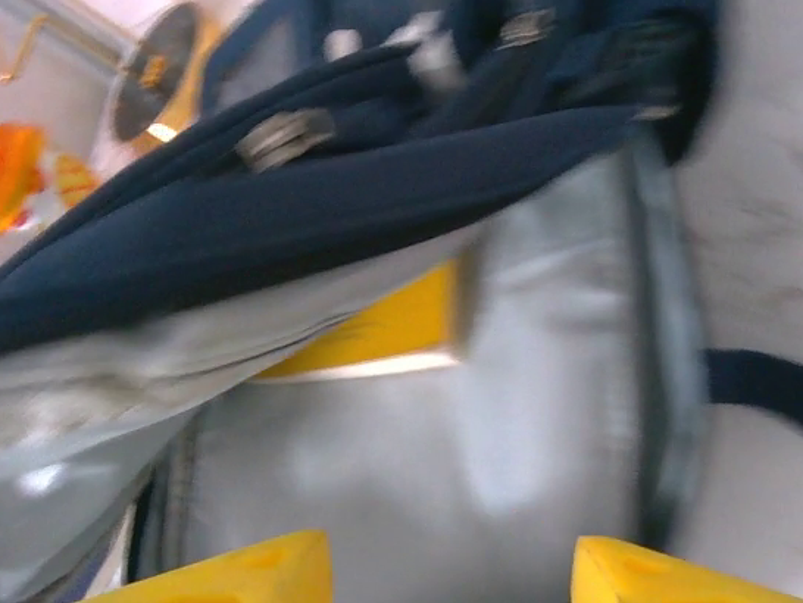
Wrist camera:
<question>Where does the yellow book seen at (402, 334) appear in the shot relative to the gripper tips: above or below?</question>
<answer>above</answer>
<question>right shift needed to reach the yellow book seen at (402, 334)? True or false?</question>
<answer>false</answer>
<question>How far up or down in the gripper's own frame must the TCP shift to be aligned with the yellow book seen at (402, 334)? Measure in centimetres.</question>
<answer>3.4cm down</answer>
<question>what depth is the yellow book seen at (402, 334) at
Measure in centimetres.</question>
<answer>25.9cm</answer>
